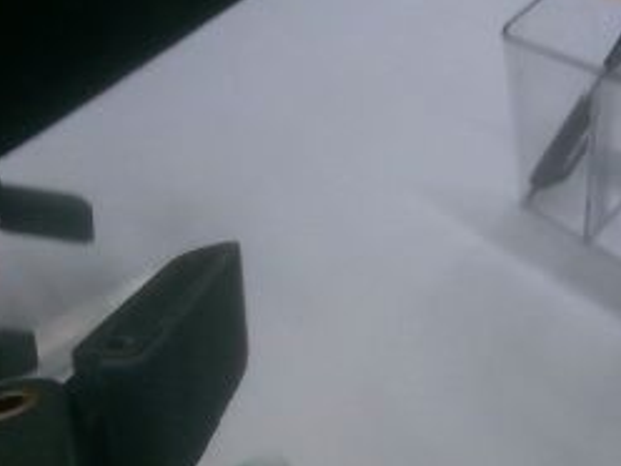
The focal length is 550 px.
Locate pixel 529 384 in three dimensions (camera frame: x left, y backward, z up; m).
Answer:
(-0.091, -0.216, -0.063)

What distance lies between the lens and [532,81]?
0.200 meters

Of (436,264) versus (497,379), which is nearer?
(497,379)

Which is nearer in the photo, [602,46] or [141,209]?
[602,46]

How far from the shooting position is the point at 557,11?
20.7 cm

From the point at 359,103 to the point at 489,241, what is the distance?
0.143 metres

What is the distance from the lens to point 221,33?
1.544 ft

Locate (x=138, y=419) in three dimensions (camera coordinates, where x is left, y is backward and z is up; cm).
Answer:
(2.0, -6.8, -2.2)

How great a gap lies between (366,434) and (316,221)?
12.5 cm

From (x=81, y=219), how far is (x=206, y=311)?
0.697 feet

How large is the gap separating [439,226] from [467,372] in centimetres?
8.1

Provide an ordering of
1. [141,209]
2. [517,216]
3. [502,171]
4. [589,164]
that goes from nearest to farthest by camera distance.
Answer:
1. [589,164]
2. [517,216]
3. [502,171]
4. [141,209]

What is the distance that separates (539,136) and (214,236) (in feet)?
0.634

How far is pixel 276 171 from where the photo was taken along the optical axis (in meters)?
0.347

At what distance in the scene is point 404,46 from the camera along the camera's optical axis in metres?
0.382

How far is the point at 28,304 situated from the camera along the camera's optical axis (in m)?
0.348

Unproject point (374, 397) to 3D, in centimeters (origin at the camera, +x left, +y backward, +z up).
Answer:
(-2.9, -23.8, -7.2)

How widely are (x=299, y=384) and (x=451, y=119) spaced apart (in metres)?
0.181

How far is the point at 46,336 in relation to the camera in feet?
0.989

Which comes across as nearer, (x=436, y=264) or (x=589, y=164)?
(x=589, y=164)

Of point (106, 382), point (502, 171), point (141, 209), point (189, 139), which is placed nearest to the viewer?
point (106, 382)

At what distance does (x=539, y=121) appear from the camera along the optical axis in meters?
0.212

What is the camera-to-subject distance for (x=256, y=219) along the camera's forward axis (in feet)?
1.075
